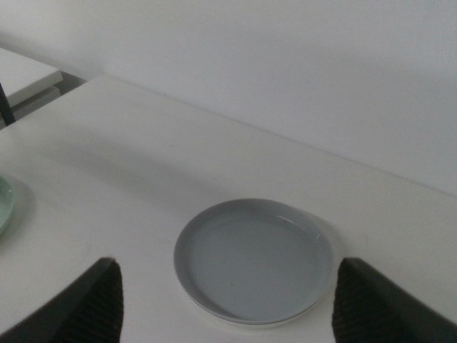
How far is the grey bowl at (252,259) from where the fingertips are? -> approx. 40.4 cm
